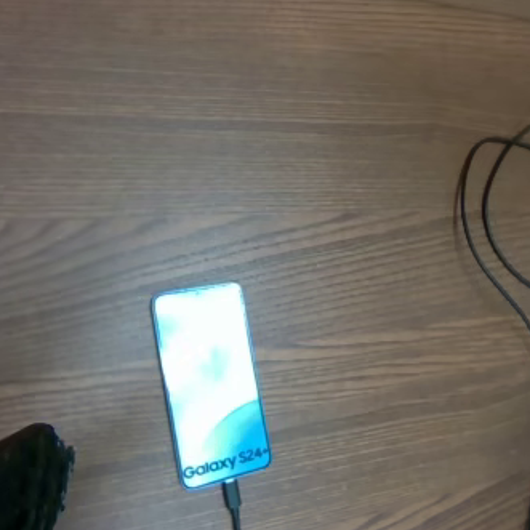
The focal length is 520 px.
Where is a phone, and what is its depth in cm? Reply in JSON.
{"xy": [205, 348], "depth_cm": 43.1}
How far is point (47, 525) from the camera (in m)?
0.09
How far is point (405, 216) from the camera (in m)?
0.54
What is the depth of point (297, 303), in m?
0.48
